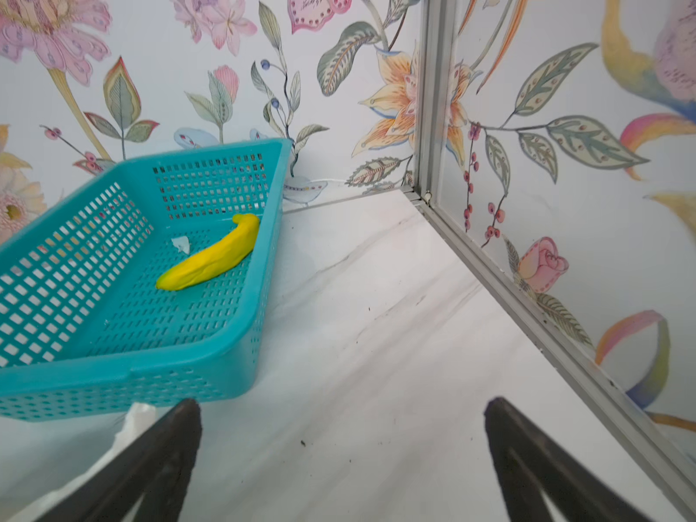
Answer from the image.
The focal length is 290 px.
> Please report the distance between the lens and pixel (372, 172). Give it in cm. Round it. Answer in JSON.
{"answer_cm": 52}
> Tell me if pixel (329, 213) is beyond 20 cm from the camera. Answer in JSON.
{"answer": true}
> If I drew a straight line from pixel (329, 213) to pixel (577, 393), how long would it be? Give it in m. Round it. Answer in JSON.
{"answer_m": 0.34}
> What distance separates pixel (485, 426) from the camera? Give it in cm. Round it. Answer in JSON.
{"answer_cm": 10}
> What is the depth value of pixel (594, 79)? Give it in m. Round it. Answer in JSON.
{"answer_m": 0.24}
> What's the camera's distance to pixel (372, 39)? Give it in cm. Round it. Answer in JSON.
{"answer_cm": 40}
